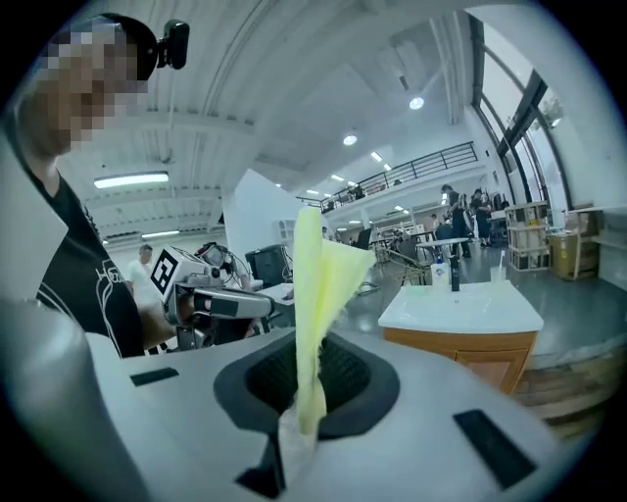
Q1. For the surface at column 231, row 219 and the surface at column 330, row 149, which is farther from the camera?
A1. The surface at column 330, row 149 is the farther one.

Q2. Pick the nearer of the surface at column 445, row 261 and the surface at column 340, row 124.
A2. The surface at column 445, row 261.

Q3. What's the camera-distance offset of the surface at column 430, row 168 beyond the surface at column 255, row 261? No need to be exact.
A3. About 1.3 m further away.

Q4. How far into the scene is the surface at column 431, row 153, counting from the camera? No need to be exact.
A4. That's 3.9 m.

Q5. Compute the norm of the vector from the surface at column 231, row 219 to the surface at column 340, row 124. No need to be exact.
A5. Around 3.4 m.

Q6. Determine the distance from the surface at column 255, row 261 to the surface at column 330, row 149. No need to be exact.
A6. The distance is about 3.7 m.

